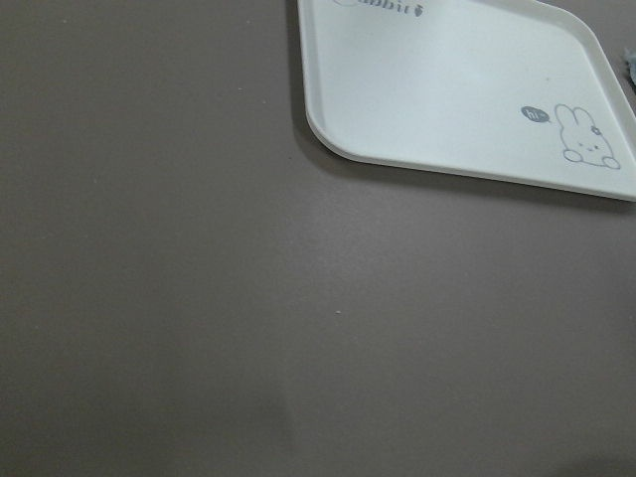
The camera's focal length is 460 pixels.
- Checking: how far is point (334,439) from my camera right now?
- Roughly 218 millimeters.
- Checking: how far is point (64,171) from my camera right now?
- Roughly 237 millimeters.
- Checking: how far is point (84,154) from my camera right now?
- Roughly 244 millimeters.
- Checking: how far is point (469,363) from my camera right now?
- Roughly 259 millimeters.
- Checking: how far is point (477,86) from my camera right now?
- Roughly 374 millimeters.
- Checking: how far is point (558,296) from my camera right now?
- Roughly 302 millimeters.
